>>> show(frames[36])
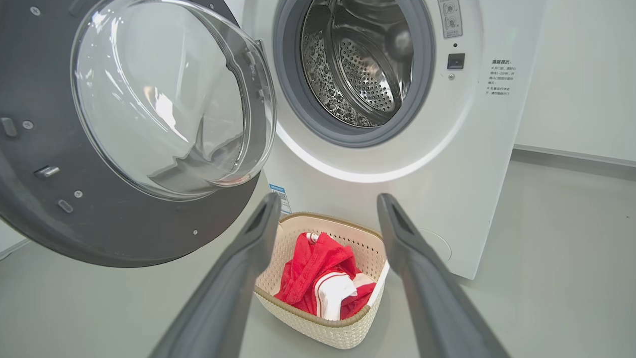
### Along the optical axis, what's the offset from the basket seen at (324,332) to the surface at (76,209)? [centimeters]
About -18.8 centimetres.

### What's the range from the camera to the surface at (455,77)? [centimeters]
Its depth is about 35.6 centimetres.

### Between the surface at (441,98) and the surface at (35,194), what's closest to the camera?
The surface at (35,194) is nearer.

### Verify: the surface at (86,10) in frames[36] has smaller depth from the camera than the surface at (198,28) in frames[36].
Yes.

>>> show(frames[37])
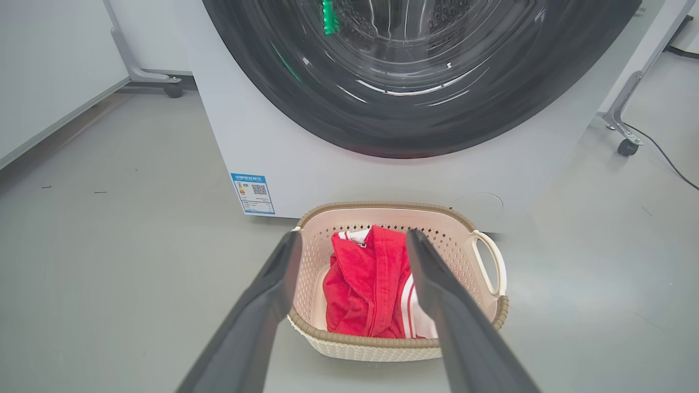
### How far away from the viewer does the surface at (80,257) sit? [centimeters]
44.0 centimetres, roughly.

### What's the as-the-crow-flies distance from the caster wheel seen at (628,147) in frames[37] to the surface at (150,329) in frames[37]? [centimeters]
Straight line: 131.8 centimetres.

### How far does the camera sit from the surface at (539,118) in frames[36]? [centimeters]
I'd estimate 80.5 centimetres.

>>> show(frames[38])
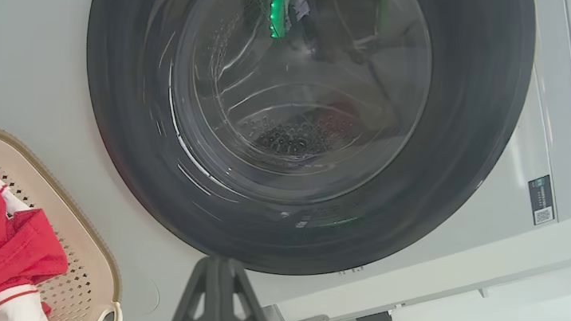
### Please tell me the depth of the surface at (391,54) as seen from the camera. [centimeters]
Looks like 43.3 centimetres.

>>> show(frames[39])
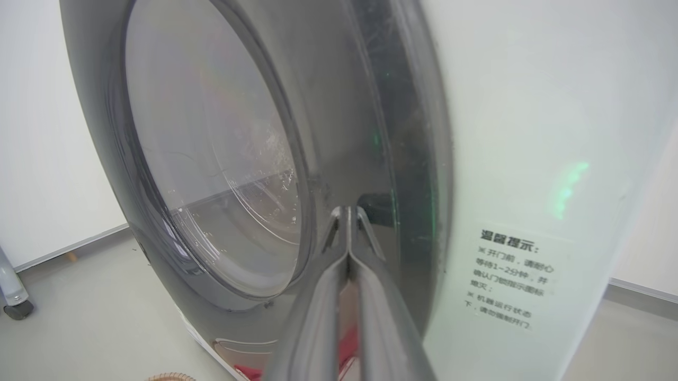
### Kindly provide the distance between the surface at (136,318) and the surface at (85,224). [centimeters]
approx 45.1 centimetres

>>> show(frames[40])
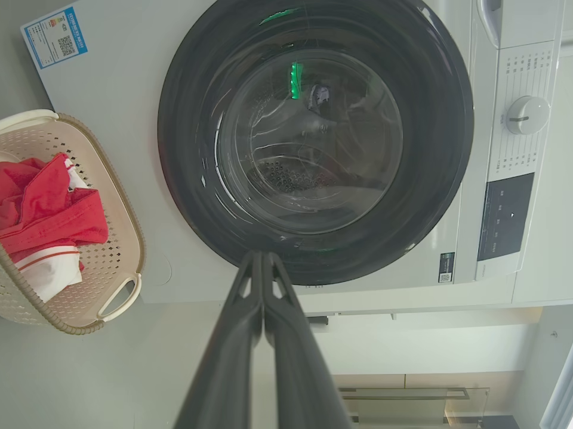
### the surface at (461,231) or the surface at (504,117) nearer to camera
The surface at (504,117), it seems.

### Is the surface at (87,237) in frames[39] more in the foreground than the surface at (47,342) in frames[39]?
No.

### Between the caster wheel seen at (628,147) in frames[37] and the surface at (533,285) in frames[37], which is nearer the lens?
The surface at (533,285) in frames[37], by the look of it.

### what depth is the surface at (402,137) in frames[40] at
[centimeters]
The surface at (402,137) in frames[40] sits about 41.9 centimetres away.

